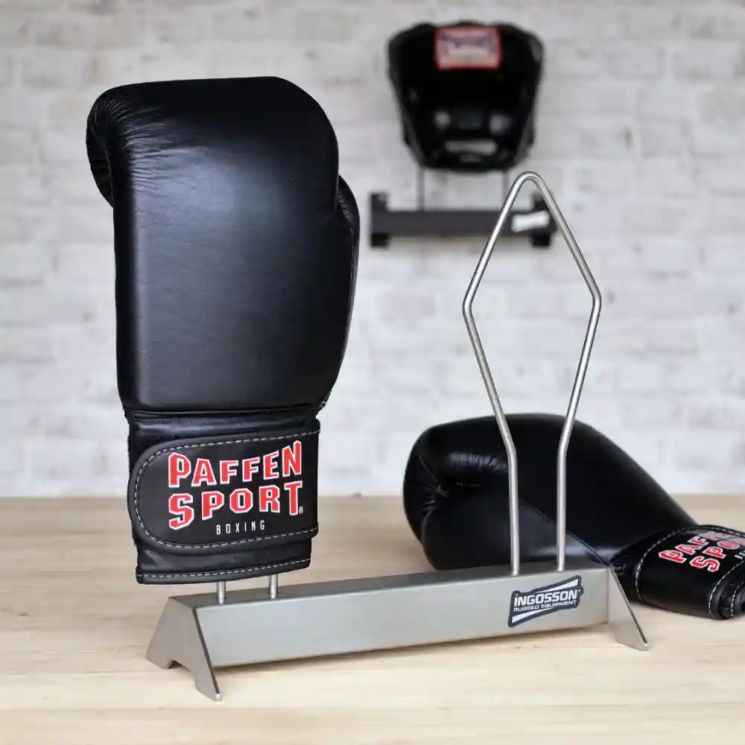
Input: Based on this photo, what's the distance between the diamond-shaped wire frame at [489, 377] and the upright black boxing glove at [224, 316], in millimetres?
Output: 196 millimetres
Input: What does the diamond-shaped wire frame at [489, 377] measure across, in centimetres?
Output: Just about 6.8 centimetres.
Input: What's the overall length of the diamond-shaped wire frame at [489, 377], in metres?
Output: 0.260 metres or so.
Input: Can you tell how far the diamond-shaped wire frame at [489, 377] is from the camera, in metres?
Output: Approximately 1.059 metres.
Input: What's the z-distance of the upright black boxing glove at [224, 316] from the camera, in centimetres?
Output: The camera is 95.3 centimetres from the upright black boxing glove at [224, 316].
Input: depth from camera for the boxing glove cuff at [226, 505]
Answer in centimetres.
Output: It's about 97.1 centimetres away.
